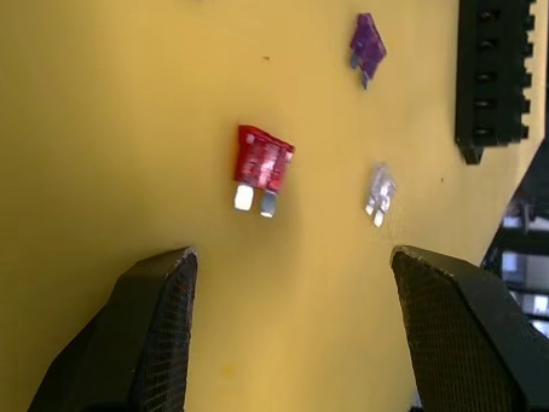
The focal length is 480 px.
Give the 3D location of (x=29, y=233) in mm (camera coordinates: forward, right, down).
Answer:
(73, -39, 4)

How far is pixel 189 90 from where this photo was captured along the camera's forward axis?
0.322 ft

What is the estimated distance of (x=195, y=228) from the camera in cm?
10.2

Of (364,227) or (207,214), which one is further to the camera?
(364,227)

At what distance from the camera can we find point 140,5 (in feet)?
0.286

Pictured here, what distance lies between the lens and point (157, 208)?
93mm

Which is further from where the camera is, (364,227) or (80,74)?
(364,227)

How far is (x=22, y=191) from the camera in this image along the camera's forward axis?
7.2 centimetres

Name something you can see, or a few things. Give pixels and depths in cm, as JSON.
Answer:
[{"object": "red fuse", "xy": [260, 162], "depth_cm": 11.3}]

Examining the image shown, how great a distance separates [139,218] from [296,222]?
5.3cm

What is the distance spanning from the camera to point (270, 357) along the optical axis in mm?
124

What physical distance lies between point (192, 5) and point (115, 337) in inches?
2.68

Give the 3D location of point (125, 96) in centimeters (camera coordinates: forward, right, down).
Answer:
(8.5, -2.7, -2.0)

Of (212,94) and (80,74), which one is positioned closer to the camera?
(80,74)

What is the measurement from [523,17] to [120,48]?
24.6 centimetres

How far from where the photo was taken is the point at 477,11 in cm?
26.4

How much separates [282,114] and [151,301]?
0.072 metres

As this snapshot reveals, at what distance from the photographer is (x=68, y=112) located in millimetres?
77
